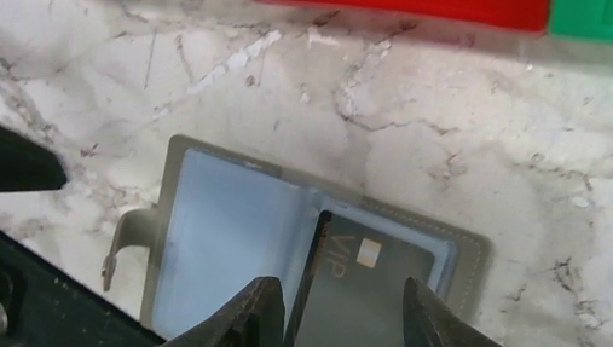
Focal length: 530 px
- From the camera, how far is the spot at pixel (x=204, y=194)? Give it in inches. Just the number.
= 9.5
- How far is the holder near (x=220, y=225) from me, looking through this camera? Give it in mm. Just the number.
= 241
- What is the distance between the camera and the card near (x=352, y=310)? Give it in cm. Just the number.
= 22.0
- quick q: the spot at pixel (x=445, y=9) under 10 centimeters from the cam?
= No.
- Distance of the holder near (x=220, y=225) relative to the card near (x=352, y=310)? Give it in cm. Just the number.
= 7.1
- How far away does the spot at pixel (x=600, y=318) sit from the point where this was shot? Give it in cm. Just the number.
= 18.3
